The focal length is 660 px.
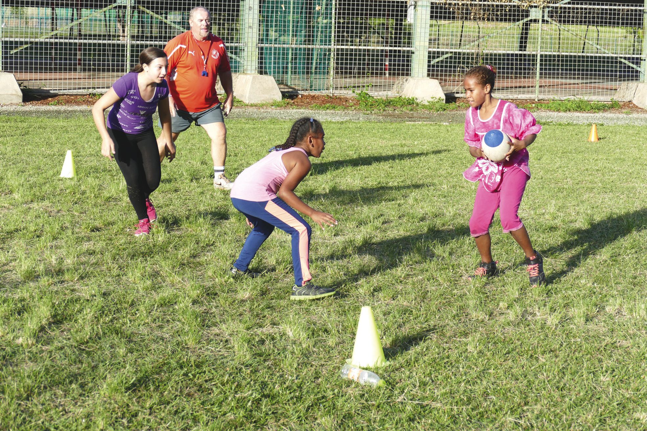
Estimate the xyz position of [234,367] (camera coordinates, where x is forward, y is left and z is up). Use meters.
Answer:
(3.48, 0.47, -0.80)

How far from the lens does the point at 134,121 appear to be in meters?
5.89

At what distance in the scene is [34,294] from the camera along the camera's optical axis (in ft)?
14.1

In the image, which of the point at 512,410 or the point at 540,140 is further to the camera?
the point at 540,140

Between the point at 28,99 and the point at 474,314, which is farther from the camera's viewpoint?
the point at 28,99

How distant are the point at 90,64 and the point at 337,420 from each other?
21.3 metres

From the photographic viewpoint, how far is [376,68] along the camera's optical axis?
1867 cm

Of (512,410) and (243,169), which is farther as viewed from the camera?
(243,169)

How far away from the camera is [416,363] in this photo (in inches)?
140

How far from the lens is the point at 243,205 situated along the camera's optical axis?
15.0 feet

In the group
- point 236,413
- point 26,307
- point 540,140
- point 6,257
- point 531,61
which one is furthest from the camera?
point 531,61

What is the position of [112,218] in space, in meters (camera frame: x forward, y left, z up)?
(6.22, 1.99, -0.02)

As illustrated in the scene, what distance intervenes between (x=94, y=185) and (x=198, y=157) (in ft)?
7.33

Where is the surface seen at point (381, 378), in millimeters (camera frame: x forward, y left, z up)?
(3338, -291, -829)

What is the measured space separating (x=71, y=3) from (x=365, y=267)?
61.6 feet

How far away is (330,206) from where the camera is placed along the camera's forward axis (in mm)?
6996

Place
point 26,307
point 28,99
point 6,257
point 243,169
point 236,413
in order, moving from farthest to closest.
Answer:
1. point 28,99
2. point 243,169
3. point 6,257
4. point 26,307
5. point 236,413

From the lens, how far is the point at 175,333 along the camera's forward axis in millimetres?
3893

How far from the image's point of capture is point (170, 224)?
20.4ft

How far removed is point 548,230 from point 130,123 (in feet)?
13.1

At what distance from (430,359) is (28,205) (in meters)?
4.76

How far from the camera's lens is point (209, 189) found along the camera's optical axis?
7711mm

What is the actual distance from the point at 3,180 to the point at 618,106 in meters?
16.2
